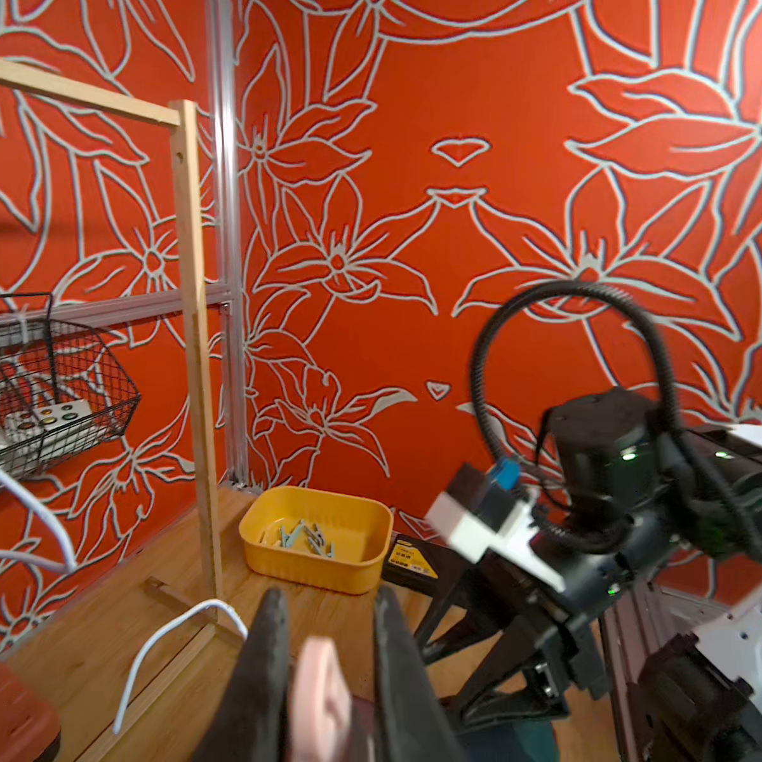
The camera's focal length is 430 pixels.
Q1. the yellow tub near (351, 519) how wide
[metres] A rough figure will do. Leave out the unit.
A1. 0.17

